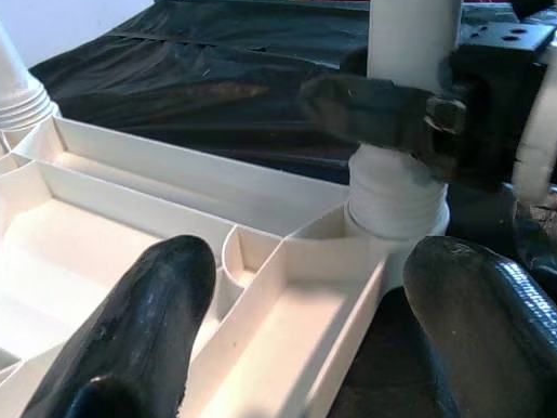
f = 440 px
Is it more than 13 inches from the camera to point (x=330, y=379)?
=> no
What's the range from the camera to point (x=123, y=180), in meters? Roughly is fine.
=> about 0.32 meters
